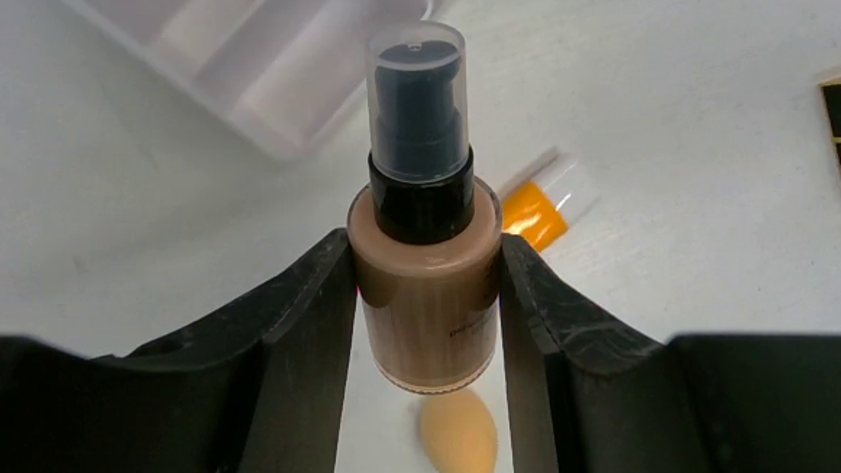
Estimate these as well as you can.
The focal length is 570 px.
From the lens, the skin-tone bottle is about 11.9 centimeters away.
To grasp the skin-tone bottle, the gripper must open about 3.4 centimeters.
